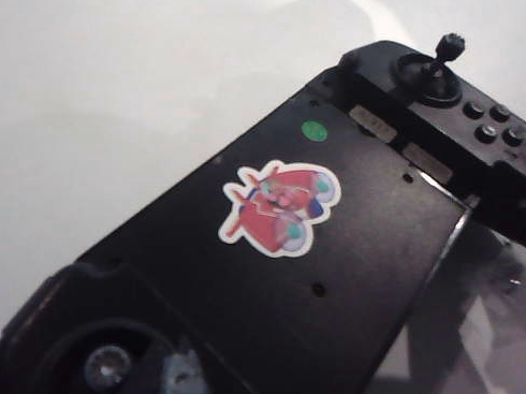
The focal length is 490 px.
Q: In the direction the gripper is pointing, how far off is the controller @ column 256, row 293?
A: 0.041 m
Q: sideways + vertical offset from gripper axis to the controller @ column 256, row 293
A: 0.020 m right and 0.023 m down
